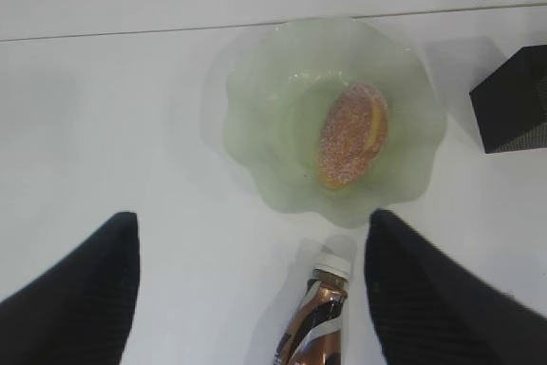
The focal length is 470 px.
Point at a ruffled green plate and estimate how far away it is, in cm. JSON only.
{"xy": [282, 89], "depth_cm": 51.8}
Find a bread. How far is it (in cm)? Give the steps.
Position in the image: (353, 132)
Edge pixels: (331, 189), (373, 85)
Apparent size = √((373 − 331)² + (189 − 85)²) = 112 px
Physical size ≈ 11.3 cm
Distance from the camera = focal length × physical size / apparent size = 470 × 11.3 / 112 = 47.4 cm
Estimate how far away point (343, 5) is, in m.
0.563
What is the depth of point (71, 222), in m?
0.484
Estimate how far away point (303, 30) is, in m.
0.496
